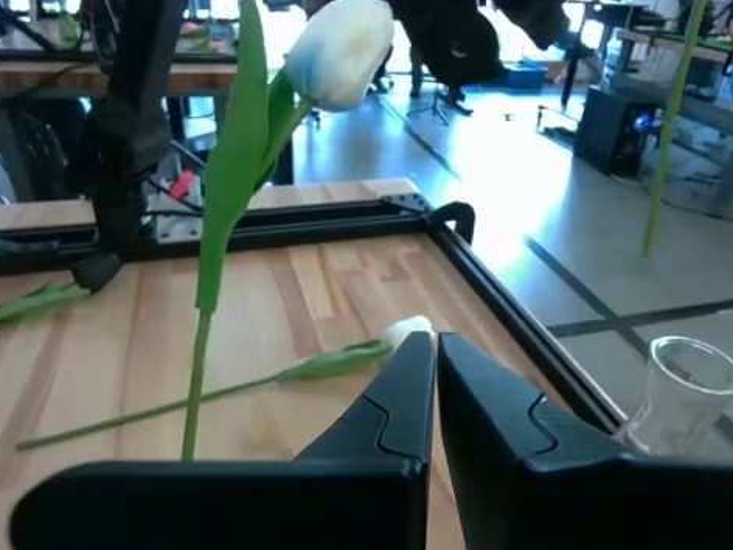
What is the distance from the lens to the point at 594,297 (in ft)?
6.62

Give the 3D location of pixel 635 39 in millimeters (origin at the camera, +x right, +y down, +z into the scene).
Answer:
(1731, -1511, 3112)

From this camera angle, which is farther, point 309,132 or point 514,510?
point 309,132

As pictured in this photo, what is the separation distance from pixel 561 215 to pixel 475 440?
2.80 metres

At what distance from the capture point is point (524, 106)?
4493 mm

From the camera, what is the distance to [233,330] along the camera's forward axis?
1.596 ft

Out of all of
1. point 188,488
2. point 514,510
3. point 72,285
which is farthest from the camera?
point 72,285

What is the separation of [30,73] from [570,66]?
4029mm

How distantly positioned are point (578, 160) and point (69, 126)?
9.916 feet

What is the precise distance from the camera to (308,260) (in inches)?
23.58

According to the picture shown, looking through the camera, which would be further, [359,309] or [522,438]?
[359,309]

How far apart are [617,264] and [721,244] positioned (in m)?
0.69

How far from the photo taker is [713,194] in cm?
292.5

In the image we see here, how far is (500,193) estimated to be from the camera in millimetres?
2869

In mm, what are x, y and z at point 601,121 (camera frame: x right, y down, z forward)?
(1519, -987, 3155)

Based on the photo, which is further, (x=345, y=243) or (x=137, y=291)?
(x=345, y=243)

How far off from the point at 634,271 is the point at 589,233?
357mm

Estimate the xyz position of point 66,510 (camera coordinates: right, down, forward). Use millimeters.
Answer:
(-20, 16, 35)

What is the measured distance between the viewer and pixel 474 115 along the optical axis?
13.751ft

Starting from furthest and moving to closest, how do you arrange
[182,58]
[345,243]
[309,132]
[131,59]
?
[309,132] > [182,58] > [345,243] > [131,59]

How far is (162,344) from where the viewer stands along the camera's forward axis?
1.530 feet

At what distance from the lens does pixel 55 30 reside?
1540mm

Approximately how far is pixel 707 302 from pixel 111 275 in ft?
7.39
